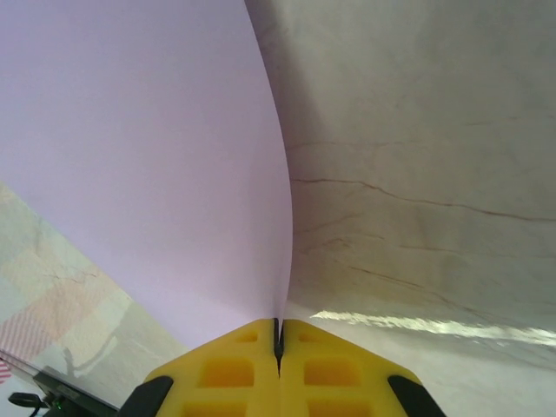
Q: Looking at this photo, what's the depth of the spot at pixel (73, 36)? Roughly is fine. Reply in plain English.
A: Looks like 9 centimetres.
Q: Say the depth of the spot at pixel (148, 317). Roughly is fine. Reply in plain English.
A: About 17 centimetres from the camera.
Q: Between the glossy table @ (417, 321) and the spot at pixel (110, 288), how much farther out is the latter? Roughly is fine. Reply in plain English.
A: Estimated 9 centimetres.
